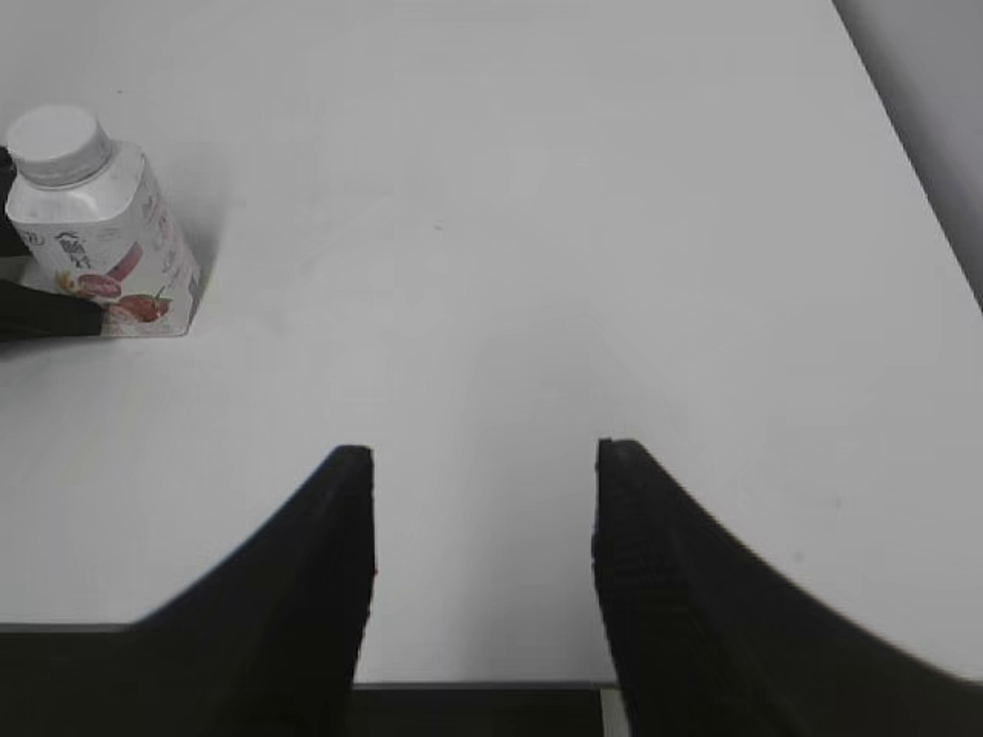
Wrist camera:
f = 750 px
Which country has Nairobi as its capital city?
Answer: Nairobi is the capital of Kenya.
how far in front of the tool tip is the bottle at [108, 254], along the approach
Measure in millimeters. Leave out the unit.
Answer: 248
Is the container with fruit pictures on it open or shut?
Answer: It is shut, with its lid on.
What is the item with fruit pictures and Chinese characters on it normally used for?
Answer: It is normally used for holding a drink.
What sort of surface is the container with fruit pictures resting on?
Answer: It is resting on a smooth, plain white surface like a tabletop.
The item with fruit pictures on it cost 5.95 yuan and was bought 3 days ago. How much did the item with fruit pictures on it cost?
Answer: 5.95 yuan
